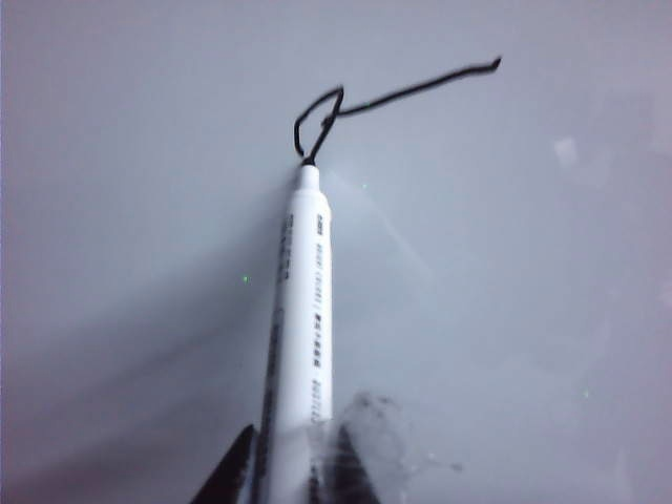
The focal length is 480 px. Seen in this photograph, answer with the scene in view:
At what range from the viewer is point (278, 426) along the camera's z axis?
9.5 cm

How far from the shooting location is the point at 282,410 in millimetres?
97

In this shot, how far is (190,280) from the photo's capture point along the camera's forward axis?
0.177 m
